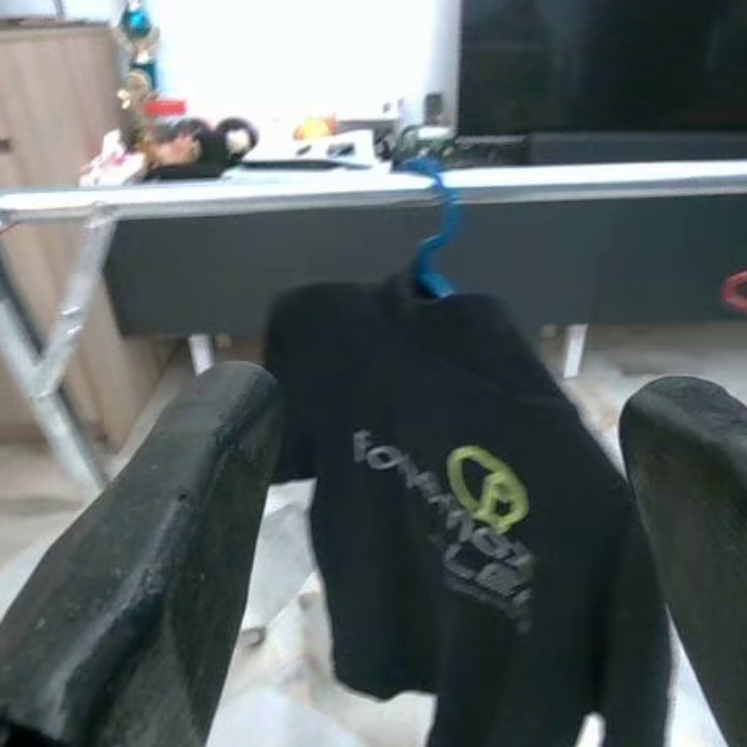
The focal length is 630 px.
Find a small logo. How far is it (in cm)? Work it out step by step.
Pixel: (501, 505)
Edge pixels: (452, 452), (521, 521)
Size in pixels = sqrt((521 - 452)^2 + (521 - 452)^2) = 98 px
Real size: about 6.4 cm
Depth = focal length * real size / size in pixels = 630 * 6.4 / 98 = 41.1 cm
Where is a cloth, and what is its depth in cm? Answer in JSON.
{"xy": [481, 545], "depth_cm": 45.6}
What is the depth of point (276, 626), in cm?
102.1
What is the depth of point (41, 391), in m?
0.482
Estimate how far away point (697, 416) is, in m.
0.085
